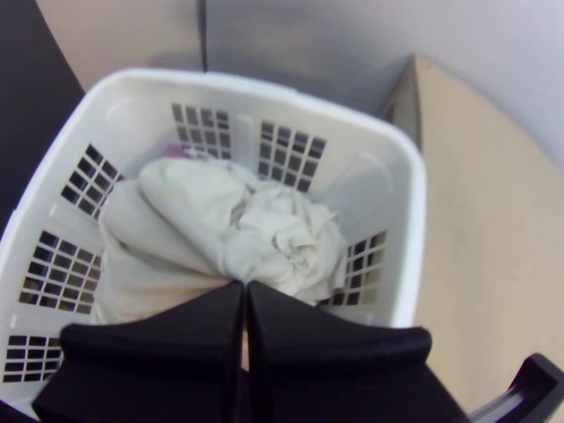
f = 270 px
### Need depth of the spot at pixel (222,134) from the camera.
around 33.8 centimeters

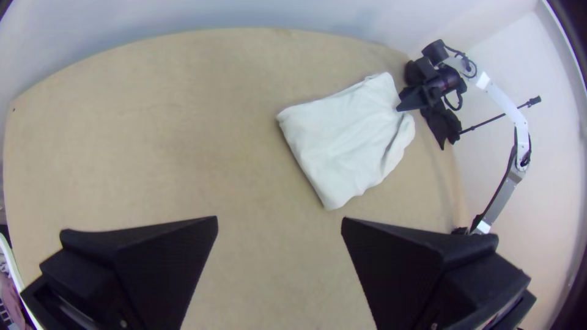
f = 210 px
### Need depth of the t-shirt at (348,137) from the camera.
around 34.6 centimeters

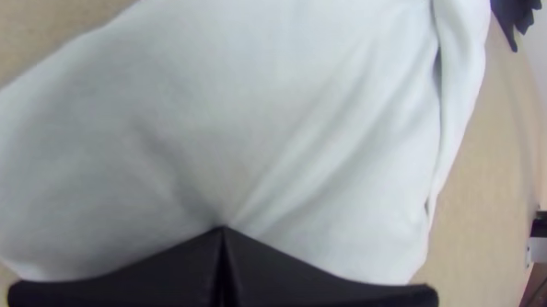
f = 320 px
### Need depth of the shirt at (281,84) from the camera.
around 11.9 centimeters

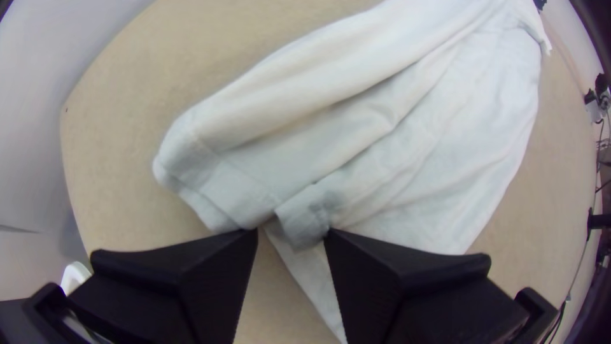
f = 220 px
### Need depth of the shirt at (305,220) from the camera.
around 10.9 centimeters

